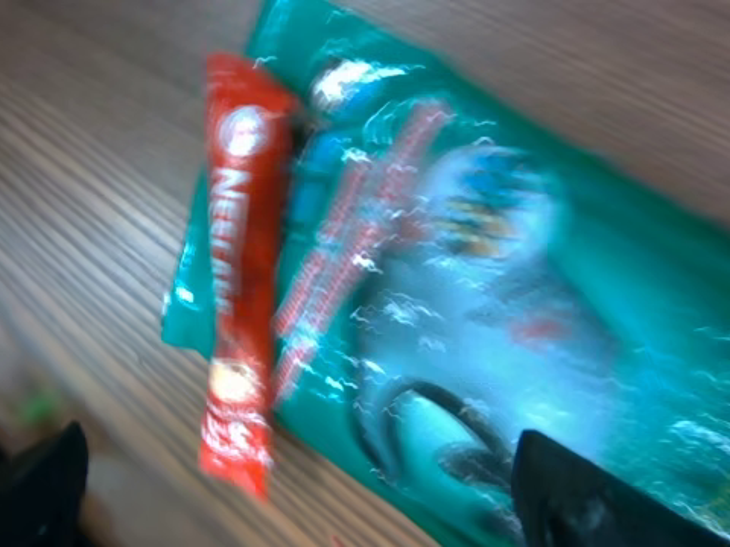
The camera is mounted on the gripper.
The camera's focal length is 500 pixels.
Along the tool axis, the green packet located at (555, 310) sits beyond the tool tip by 0.041 m.
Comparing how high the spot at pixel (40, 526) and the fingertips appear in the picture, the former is lower.
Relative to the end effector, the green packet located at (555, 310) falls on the right.
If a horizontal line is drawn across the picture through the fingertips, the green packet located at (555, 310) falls above it.
